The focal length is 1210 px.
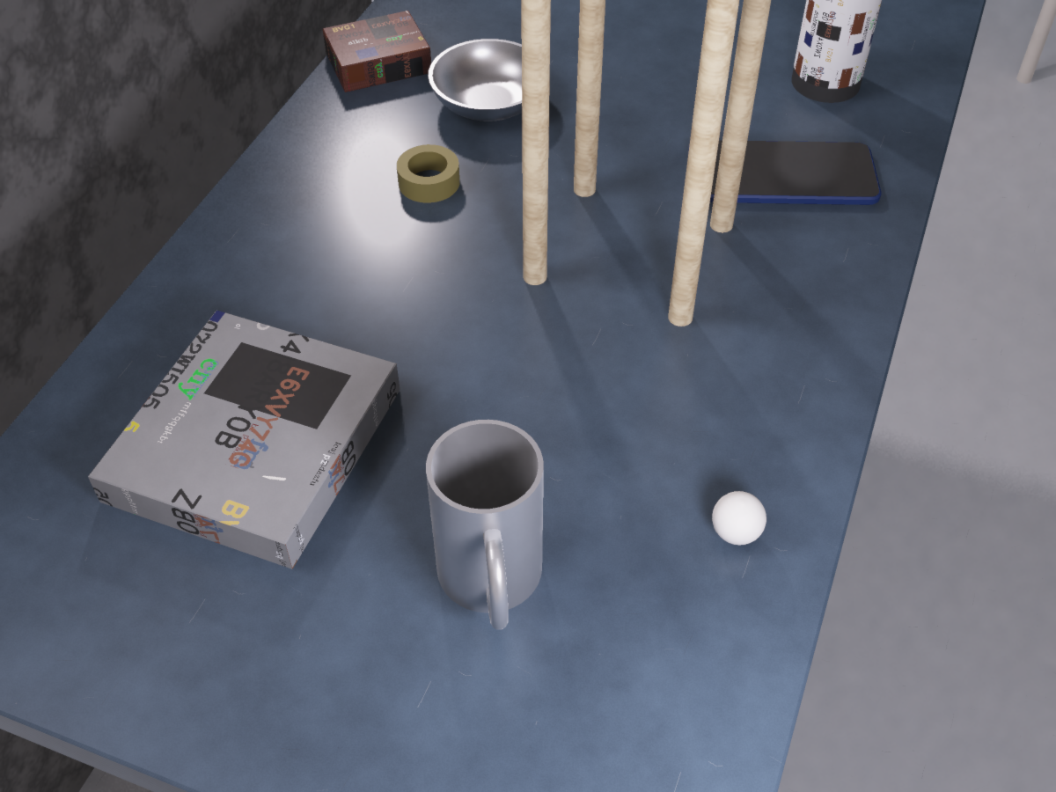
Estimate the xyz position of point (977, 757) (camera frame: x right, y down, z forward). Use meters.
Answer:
(0.555, 0.447, 1.494)

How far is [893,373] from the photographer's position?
1.90m

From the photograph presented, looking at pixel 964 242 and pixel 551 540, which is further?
pixel 964 242

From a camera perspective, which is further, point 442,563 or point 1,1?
point 1,1

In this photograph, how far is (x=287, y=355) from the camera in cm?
82.8

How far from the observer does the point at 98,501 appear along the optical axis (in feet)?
2.58

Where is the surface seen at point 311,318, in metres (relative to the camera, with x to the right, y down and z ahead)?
(-0.159, -0.057, 0.891)

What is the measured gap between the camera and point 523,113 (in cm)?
80.0

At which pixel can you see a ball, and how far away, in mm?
(739,517), 739 mm

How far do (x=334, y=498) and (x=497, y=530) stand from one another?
0.16m

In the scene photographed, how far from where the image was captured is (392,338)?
2.881ft

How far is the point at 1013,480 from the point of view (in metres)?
1.77

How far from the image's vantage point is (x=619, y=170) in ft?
3.28

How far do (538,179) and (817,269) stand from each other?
237 mm

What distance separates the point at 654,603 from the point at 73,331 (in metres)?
0.73

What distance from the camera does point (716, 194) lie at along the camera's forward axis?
928mm

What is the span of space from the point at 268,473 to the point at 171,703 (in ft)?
0.49

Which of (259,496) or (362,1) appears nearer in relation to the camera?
(259,496)
